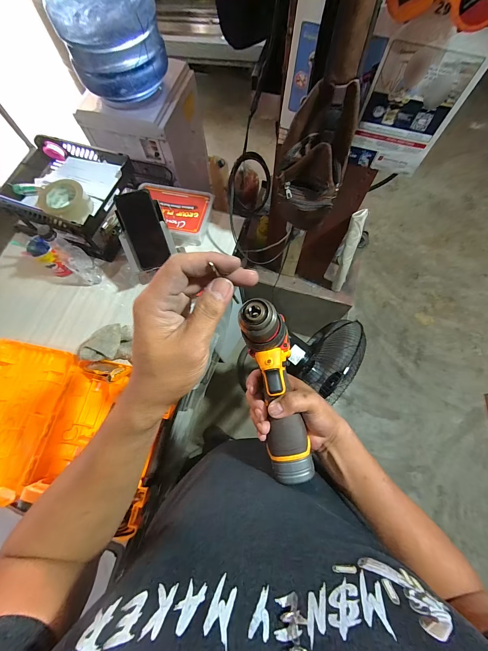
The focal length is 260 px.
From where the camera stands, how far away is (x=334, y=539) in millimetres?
251

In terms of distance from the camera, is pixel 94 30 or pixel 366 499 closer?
pixel 366 499

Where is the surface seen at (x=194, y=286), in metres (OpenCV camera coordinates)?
(-0.041, -0.033, 0.223)

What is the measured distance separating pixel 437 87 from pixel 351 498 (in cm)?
65.7

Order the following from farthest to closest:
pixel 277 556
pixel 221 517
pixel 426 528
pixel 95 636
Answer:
pixel 426 528, pixel 221 517, pixel 277 556, pixel 95 636

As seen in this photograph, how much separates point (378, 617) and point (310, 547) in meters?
0.07

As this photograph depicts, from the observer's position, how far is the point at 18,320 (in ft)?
2.42

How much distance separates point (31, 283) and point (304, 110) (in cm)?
82.8

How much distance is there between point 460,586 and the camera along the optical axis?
289mm

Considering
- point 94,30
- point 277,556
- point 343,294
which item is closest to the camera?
point 277,556

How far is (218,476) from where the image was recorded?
345 mm

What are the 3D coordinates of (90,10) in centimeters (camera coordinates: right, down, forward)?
(-37.2, -76.5, 64.2)

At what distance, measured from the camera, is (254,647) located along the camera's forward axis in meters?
0.17

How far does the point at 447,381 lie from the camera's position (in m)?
1.39

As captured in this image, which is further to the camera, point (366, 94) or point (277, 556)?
point (366, 94)

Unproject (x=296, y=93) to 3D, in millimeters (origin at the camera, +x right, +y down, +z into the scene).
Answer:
(101, -448, 511)

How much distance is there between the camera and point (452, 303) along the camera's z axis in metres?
1.64

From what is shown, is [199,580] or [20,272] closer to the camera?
[199,580]

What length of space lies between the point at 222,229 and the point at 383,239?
57.25 inches

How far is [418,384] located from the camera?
4.749 feet

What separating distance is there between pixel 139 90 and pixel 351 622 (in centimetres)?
110.4

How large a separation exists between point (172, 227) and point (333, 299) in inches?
27.93

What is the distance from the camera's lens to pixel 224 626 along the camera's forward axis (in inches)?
6.75
